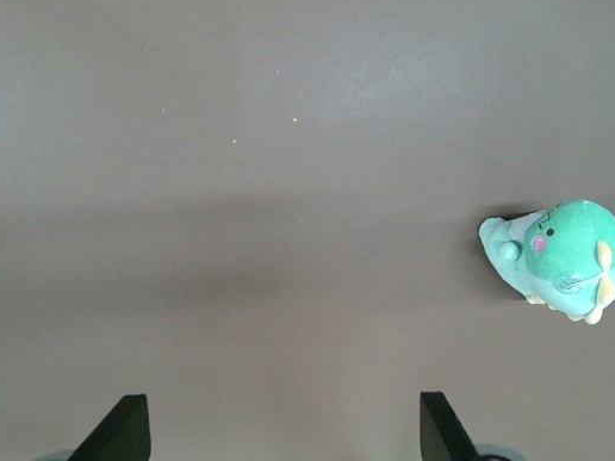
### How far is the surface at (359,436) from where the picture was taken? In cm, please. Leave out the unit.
69.4

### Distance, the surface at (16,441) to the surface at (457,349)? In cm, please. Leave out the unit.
67.7

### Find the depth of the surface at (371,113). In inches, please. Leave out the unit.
23.4

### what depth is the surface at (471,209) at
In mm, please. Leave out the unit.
618

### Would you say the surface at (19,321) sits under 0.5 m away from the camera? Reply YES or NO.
NO

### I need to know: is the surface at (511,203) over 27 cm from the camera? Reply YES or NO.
YES

